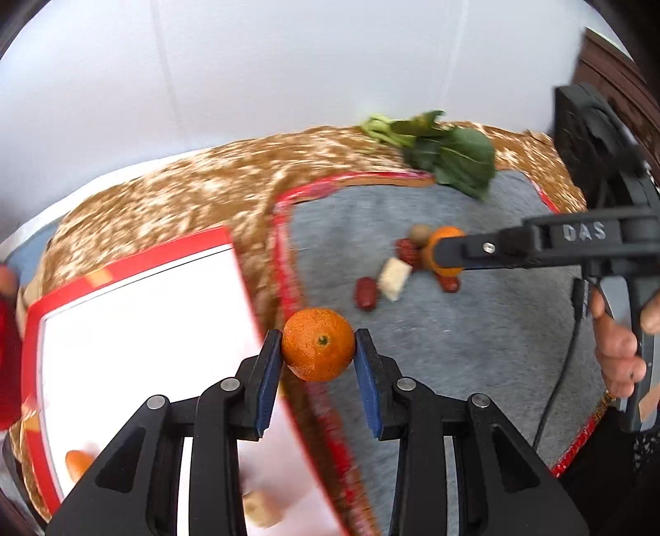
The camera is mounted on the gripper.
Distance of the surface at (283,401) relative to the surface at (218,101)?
From the surface at (218,101) to the surface at (283,401) it is 34.2 cm.

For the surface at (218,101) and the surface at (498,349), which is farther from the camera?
When the surface at (218,101) and the surface at (498,349) are compared by camera distance, the farther is the surface at (218,101).

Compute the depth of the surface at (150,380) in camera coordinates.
The camera sees the surface at (150,380) at a depth of 16.1 cm.

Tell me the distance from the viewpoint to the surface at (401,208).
The distance from the camera to the surface at (401,208) comes out to 26.0 cm.

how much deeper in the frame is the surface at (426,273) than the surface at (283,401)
The camera's distance to the surface at (426,273) is greater than its distance to the surface at (283,401) by 6.9 cm.

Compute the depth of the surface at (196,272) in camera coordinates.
Relative to the camera, the surface at (196,272) sits at a depth of 21.7 cm.

